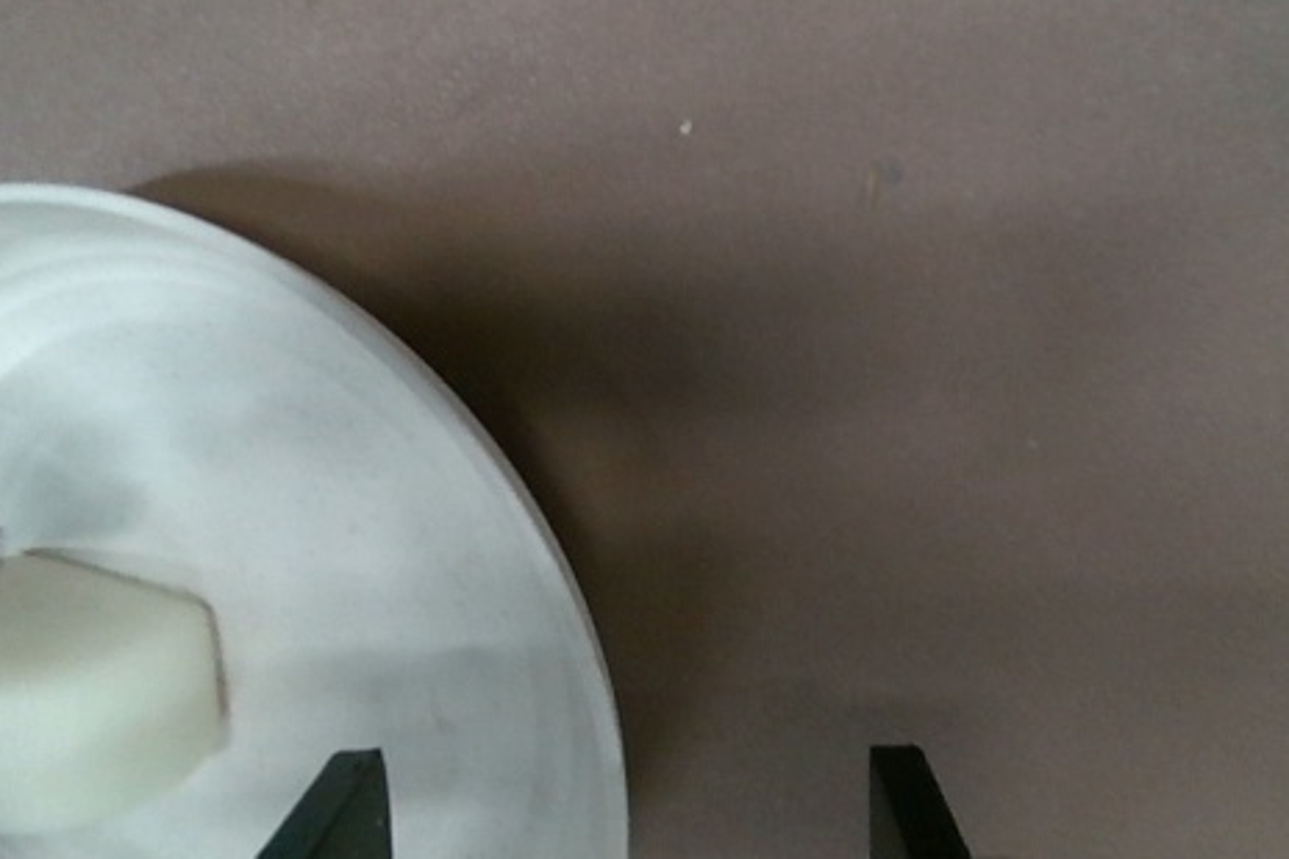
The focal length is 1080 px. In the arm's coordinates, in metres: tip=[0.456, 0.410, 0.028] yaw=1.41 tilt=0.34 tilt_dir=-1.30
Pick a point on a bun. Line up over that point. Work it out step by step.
Bun: pixel (40, 696)
Where the gripper would land: (680, 703)
Error right in the image ≈ -0.104 m
Error up in the image ≈ 0.003 m
Image right, in the arm's axes = (cos(yaw), sin(yaw)) = (cos(1.41), sin(1.41)) = (0.160, 0.987)
Image up, in the arm's axes = (-sin(yaw), cos(yaw)) = (-0.987, 0.160)
Move = error right · image right + error up · image up = -0.104 · (0.160, 0.987) + 0.003 · (-0.987, 0.160) = (-0.020, -0.102) m
Target = tip + move = (0.456, 0.410) + (-0.020, -0.102) = (0.436, 0.308) m
Distance to move = √((-0.020)² + (-0.102)²) = 0.104 m
Already lined up (within 0.02 m)? 0.104 ≥ 0.02, so no
